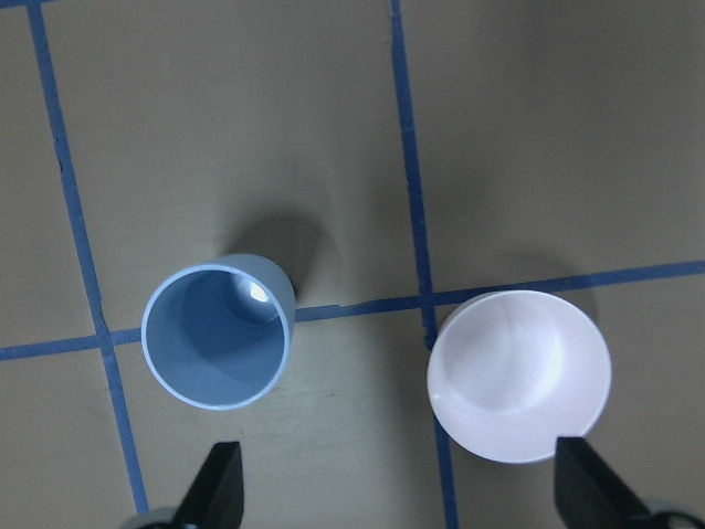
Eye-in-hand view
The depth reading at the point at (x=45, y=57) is 34.7 cm.
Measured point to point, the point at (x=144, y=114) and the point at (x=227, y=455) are 28.8 cm apart.
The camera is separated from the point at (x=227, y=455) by 13.5 cm.
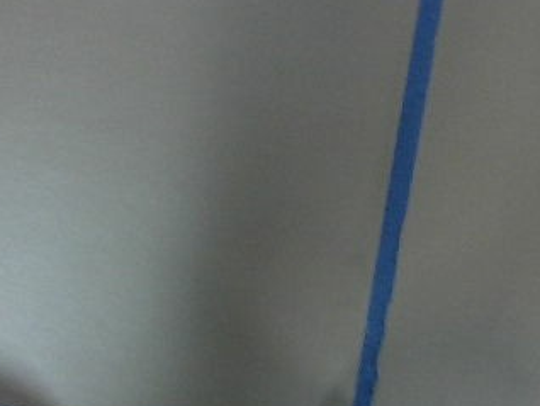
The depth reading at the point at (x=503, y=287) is 34.5 cm.
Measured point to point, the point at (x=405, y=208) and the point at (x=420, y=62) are 6.2 cm apart.
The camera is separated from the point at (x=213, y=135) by 34.0 cm.
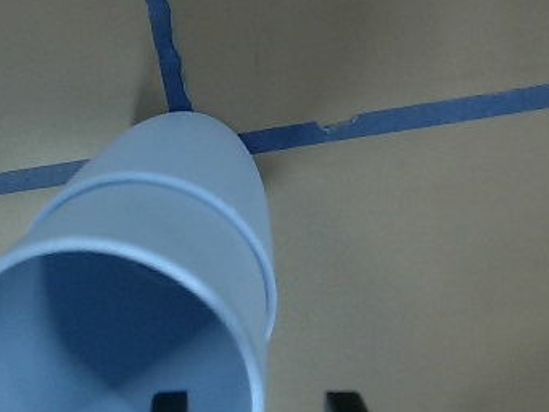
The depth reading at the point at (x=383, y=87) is 30.0 cm.
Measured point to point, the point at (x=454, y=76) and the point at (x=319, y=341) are 13.3 cm apart.
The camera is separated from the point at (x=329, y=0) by 28.7 cm.
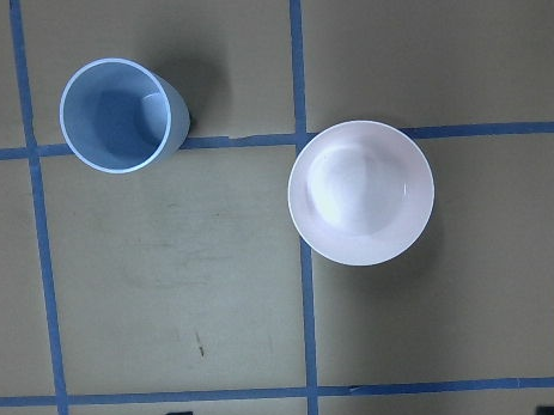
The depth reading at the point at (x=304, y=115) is 49.0 cm.
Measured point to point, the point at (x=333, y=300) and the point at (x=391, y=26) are 24.8 cm apart.
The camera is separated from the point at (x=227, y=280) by 51.6 cm.
